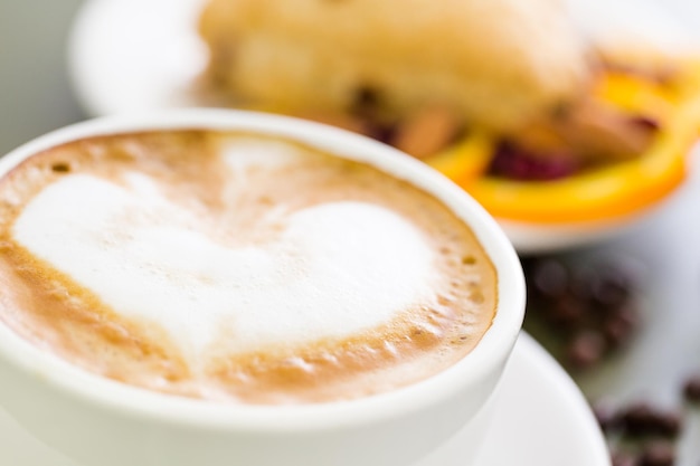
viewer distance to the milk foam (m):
0.235
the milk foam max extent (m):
0.068
